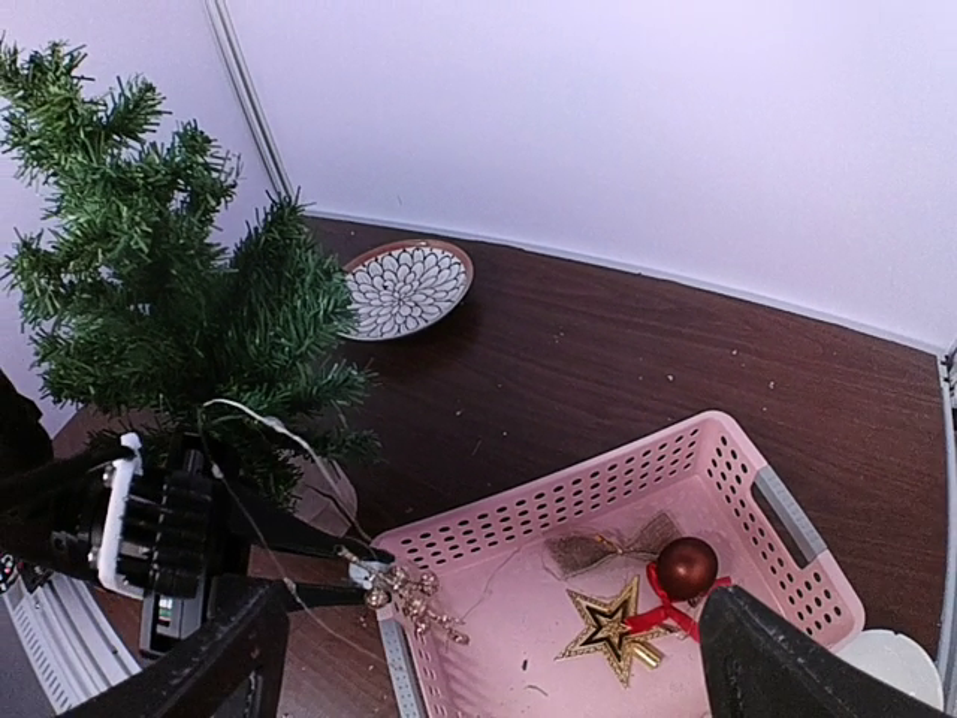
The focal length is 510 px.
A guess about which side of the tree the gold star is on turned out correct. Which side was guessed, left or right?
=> right
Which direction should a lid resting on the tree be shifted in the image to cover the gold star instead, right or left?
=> right
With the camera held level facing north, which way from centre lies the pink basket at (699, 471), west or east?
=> east
